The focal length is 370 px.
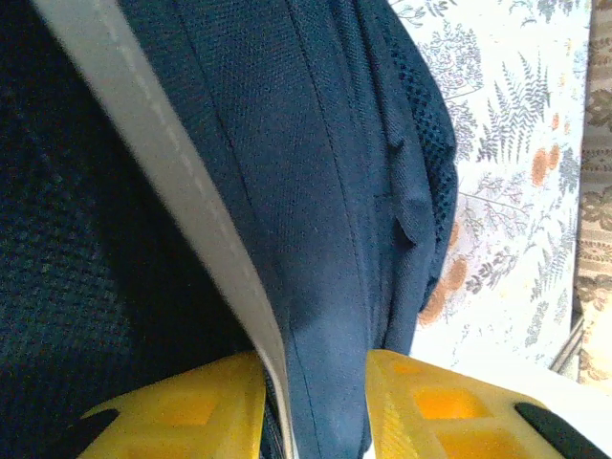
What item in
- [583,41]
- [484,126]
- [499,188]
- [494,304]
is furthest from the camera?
[583,41]

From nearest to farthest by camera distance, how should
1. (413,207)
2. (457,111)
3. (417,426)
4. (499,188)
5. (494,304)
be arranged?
1. (417,426)
2. (413,207)
3. (457,111)
4. (499,188)
5. (494,304)

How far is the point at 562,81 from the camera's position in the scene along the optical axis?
1.304ft

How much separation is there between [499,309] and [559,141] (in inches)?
8.16

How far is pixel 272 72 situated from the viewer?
0.286 feet

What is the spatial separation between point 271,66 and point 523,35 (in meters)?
0.34

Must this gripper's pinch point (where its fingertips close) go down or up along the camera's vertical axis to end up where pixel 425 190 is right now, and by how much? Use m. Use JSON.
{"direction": "up", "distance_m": 0.050}

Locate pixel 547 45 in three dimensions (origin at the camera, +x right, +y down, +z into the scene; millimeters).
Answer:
(232, -180, 359)

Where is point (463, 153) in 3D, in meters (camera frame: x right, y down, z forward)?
(0.121, -0.060, 0.291)

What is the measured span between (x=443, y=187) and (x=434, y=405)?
0.358 feet

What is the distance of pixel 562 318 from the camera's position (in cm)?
53.5

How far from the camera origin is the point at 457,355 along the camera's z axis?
0.34 meters

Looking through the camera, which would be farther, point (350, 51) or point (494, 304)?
point (494, 304)

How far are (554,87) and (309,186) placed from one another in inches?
16.00

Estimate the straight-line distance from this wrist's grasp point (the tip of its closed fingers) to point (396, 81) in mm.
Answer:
99

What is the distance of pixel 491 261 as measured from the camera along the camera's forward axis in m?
0.35

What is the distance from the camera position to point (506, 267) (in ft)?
1.24

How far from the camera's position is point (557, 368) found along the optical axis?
55.9 cm

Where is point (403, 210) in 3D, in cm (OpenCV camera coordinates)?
(3.6, -0.7, 14.1)

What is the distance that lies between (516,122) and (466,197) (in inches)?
4.09

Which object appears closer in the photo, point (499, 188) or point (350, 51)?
point (350, 51)

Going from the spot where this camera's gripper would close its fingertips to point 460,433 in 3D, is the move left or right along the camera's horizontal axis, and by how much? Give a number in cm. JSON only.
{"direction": "right", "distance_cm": 2.2}

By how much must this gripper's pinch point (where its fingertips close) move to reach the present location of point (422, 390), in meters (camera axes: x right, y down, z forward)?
(0.020, -0.004, -0.023)

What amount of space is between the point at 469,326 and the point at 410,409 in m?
0.32

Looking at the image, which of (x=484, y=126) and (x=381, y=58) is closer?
(x=381, y=58)

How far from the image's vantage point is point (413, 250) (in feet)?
0.48

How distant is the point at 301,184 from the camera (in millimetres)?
99
